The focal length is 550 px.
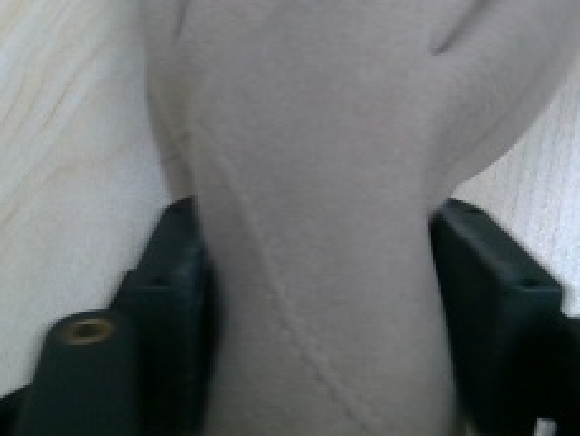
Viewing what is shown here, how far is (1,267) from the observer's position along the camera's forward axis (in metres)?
0.11

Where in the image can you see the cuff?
(322, 330)

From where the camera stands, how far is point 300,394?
0.08 meters

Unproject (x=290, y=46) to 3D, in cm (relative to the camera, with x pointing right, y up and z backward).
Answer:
(0.0, 3.1, -10.0)

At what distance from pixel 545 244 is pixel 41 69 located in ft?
0.40

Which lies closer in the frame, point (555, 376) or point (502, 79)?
point (555, 376)

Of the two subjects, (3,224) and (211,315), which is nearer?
(211,315)

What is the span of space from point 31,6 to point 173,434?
114mm

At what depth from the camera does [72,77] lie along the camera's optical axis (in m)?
0.13

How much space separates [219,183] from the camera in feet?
0.30

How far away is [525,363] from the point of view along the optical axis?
0.07m

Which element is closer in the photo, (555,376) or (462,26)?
(555,376)

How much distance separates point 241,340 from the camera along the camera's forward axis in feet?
0.27

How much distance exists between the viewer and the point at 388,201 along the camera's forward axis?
9.1cm

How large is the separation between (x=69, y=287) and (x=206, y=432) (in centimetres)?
5.0

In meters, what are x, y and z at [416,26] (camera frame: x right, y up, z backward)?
(0.024, 0.037, -0.106)

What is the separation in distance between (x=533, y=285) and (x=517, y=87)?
0.05 metres

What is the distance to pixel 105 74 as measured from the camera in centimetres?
12.9
